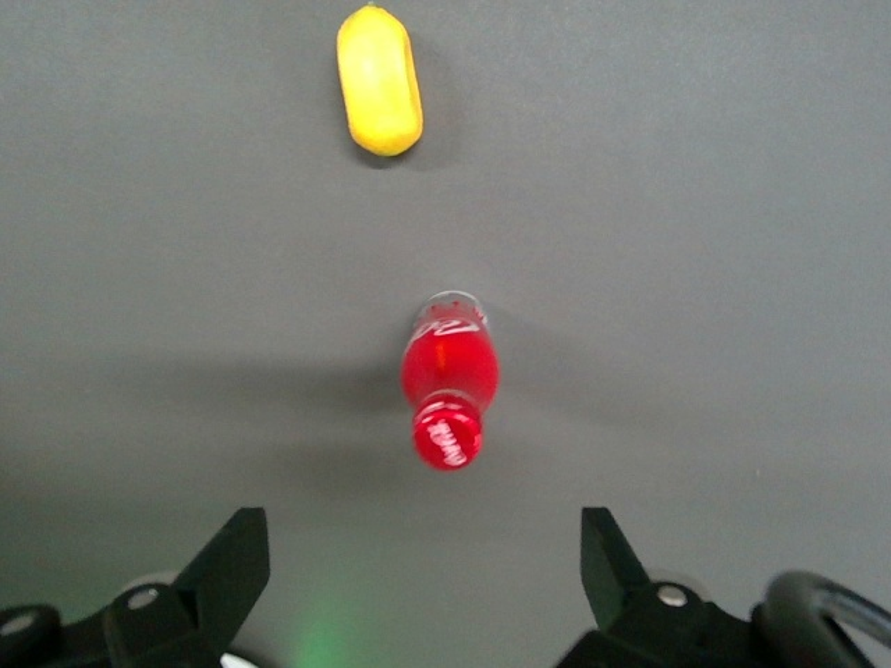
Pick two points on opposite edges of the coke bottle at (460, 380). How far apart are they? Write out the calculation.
Actual size ≈ 4.7 cm
Endpoints: (401, 380), (497, 380)
Size in the image = 497 − 401 = 96 px
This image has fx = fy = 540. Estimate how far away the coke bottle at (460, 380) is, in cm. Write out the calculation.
Depth = focal length × actual size ÷ size in the image = 540 × 4.7 ÷ 96 = 26.4 cm
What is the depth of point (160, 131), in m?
0.35
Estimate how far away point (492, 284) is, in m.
0.38
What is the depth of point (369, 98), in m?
0.30
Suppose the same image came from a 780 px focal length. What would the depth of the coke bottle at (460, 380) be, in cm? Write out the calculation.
Depth = focal length × actual size ÷ size in the image = 780 × 4.7 ÷ 96 = 38.2 cm
